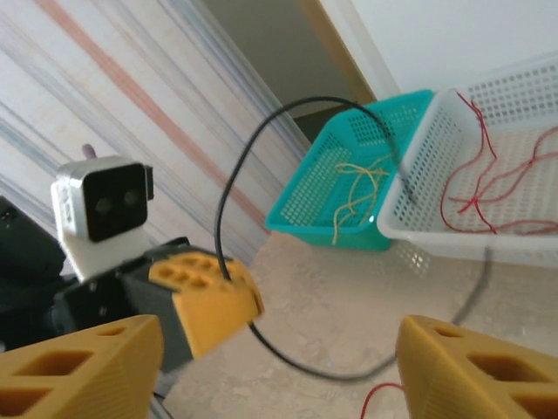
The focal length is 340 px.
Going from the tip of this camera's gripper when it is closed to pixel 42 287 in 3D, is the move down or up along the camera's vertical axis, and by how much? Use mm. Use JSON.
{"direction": "down", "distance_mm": 20}

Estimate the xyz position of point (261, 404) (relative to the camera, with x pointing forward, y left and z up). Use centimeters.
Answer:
(54.8, 2.4, -31.6)

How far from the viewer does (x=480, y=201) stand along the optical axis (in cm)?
53.3

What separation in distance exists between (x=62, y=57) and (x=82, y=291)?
2.133 ft

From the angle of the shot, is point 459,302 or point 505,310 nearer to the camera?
point 505,310

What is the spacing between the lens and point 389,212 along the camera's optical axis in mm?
509

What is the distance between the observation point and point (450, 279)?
0.49m

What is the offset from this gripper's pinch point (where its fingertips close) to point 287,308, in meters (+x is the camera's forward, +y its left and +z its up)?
(0.563, -0.019, -0.159)

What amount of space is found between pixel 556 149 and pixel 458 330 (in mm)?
585

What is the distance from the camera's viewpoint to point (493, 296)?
43.7 cm

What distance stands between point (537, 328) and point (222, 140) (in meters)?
0.71

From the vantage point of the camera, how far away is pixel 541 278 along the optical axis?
16.36 inches

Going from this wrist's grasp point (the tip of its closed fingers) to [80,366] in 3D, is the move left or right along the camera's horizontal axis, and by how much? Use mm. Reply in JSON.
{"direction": "left", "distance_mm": 39}

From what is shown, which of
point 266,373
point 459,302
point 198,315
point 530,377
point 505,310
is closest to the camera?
point 530,377

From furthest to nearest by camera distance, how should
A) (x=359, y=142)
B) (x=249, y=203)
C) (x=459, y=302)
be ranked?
(x=249, y=203) → (x=359, y=142) → (x=459, y=302)

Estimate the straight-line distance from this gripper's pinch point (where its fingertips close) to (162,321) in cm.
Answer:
10.3

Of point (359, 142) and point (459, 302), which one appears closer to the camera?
point (459, 302)

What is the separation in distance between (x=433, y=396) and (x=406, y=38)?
74.8 centimetres

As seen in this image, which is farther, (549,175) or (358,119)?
(358,119)

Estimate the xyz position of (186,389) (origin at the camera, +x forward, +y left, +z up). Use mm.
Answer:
(682, 181, -364)

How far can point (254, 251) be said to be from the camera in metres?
0.92

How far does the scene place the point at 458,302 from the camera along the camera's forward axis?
18.14 inches

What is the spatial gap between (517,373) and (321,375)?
19.60 inches

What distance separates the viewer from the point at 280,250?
795 mm

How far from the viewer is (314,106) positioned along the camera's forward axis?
3235 millimetres

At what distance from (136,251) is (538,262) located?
1.470 feet

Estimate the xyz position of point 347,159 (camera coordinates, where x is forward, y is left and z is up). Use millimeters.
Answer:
(841, -173, 117)
